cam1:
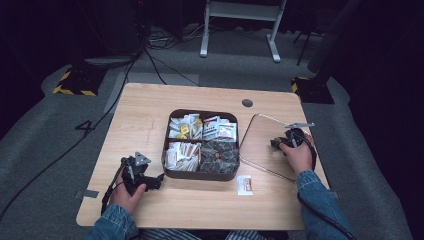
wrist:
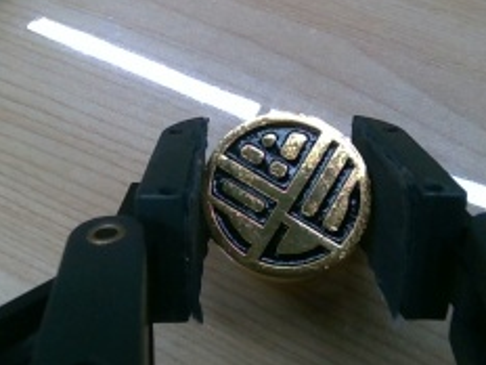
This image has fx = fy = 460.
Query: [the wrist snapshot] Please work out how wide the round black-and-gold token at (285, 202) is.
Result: 3.0 cm.
